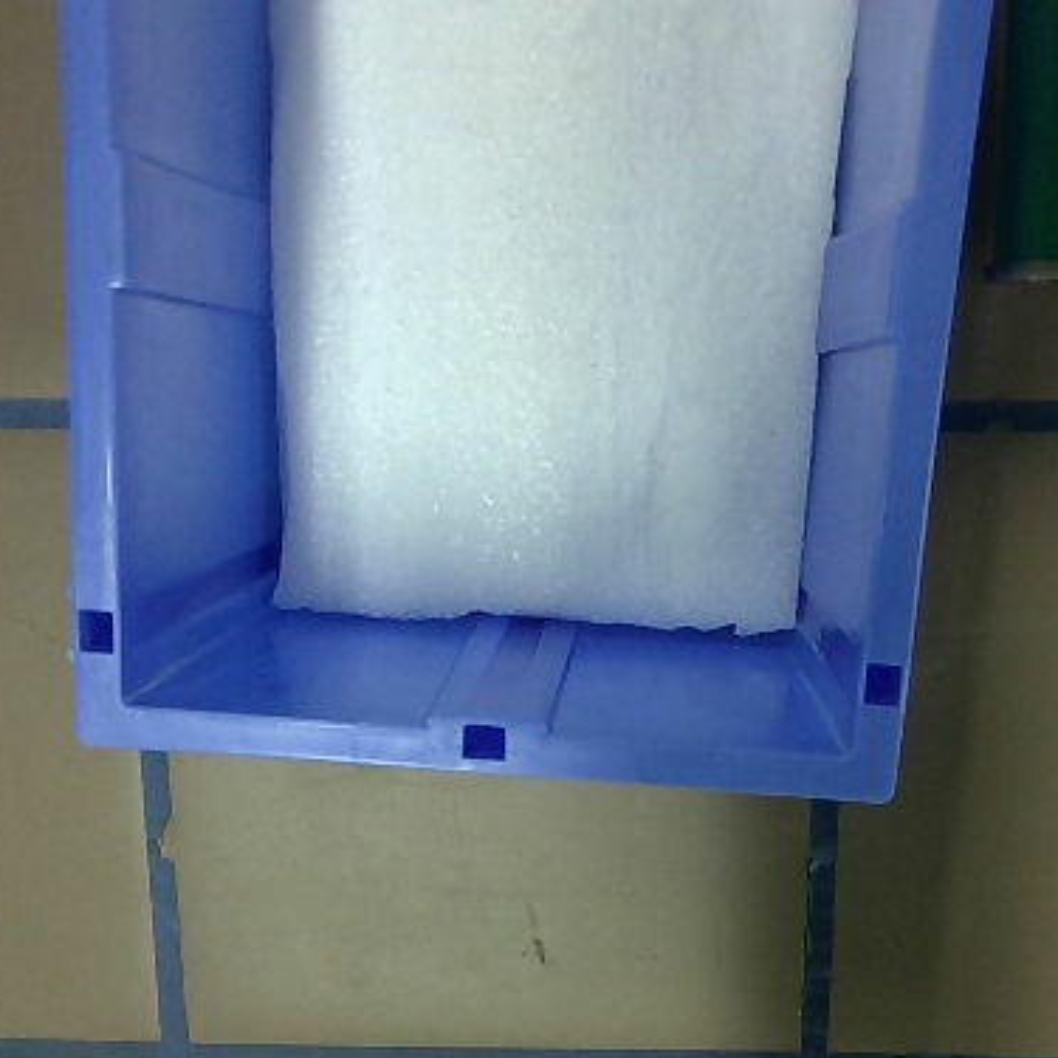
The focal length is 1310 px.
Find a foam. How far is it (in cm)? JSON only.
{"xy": [554, 210], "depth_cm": 38.1}
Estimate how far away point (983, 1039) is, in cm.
48.4
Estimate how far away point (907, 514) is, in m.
0.304
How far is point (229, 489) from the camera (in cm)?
37.8
